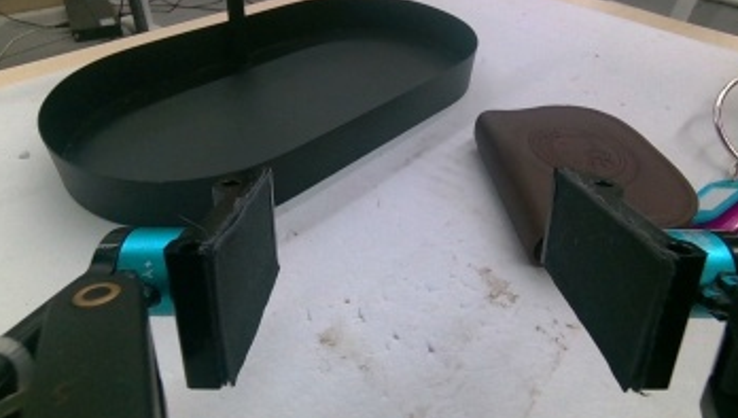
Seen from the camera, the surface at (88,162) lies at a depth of 0.252 m.
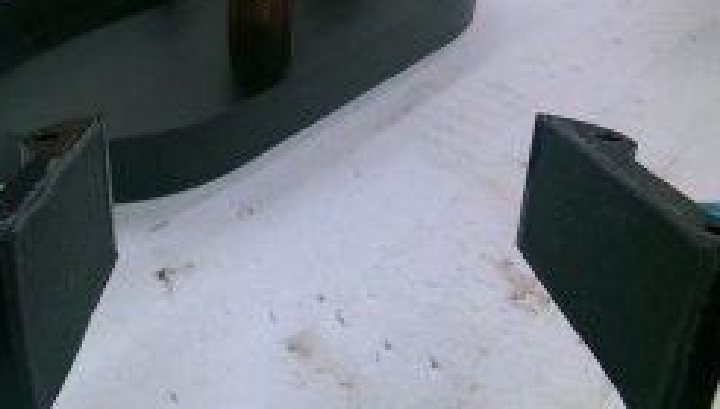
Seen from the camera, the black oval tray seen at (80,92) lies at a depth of 0.272 m.
